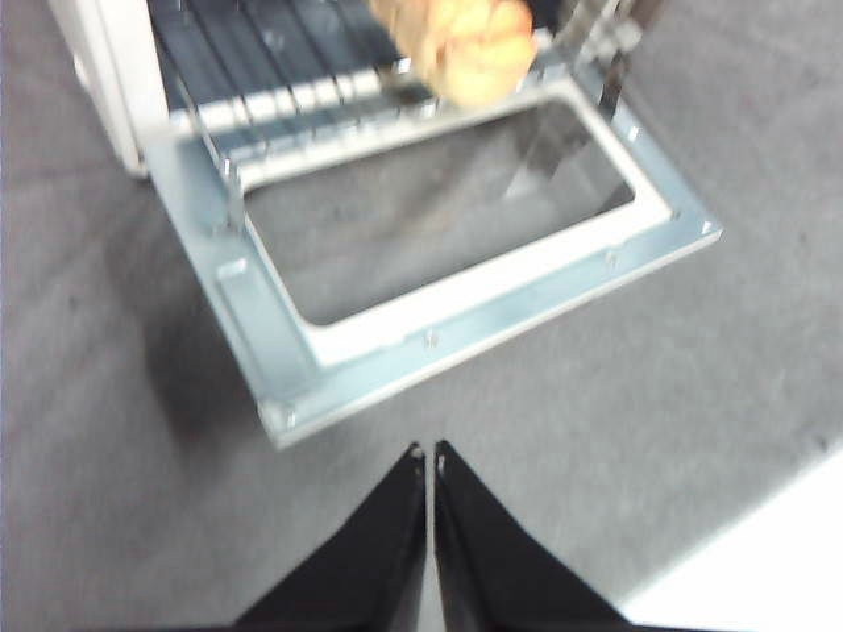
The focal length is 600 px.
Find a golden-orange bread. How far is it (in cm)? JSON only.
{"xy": [469, 49], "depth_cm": 28.3}
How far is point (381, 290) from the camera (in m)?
0.343
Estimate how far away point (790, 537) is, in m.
0.338
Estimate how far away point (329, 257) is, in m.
0.345
